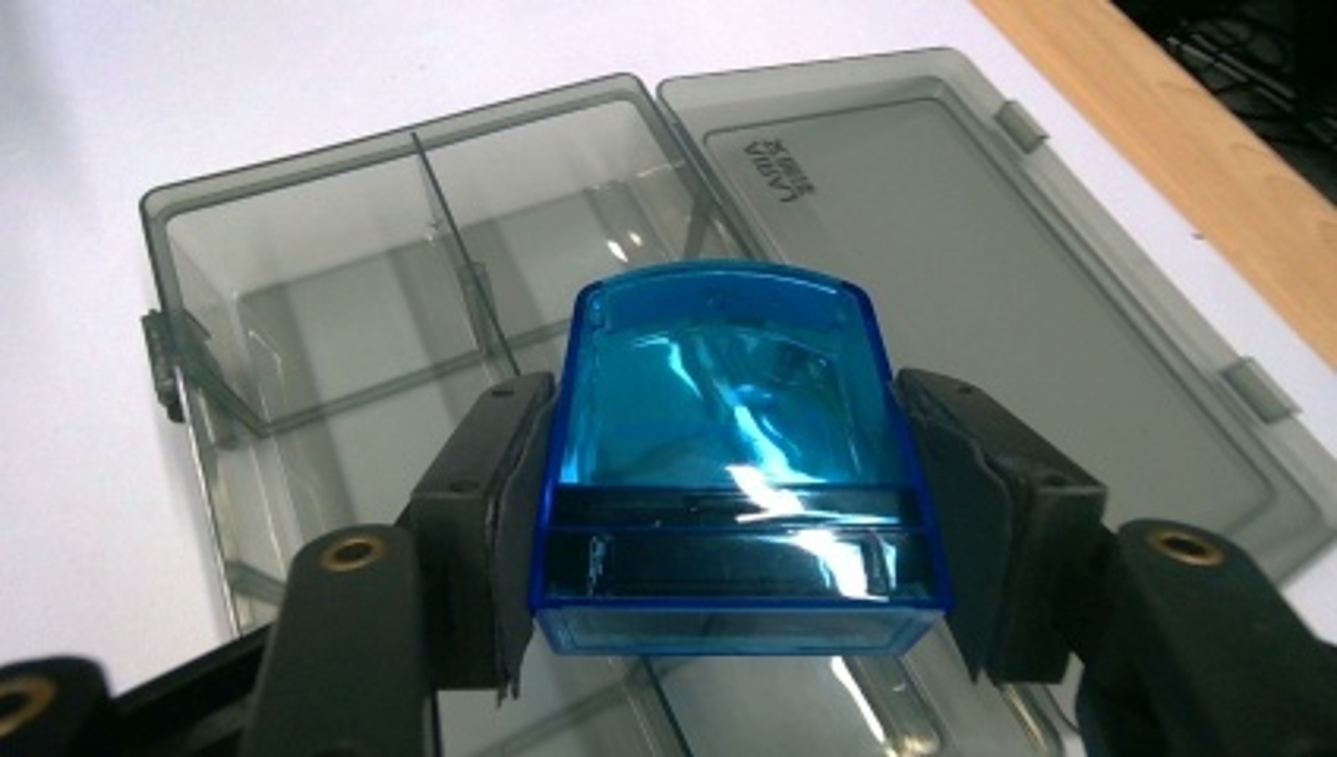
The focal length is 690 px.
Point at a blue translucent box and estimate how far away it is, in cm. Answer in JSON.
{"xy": [739, 540], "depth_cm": 8.1}
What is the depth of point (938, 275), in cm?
22.7
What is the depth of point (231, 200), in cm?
16.9
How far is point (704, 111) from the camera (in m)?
0.248
